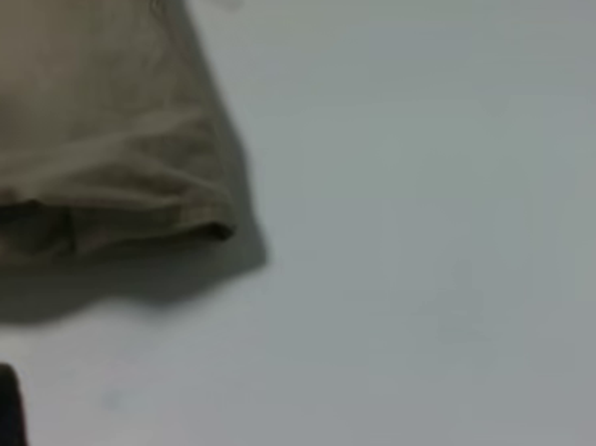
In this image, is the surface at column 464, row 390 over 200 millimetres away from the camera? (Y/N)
Y
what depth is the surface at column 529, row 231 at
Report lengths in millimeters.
463 millimetres
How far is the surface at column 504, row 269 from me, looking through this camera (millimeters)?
450 millimetres
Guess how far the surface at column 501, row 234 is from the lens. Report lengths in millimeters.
462 millimetres
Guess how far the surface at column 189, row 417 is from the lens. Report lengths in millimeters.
414 millimetres
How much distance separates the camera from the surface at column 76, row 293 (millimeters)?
454 millimetres
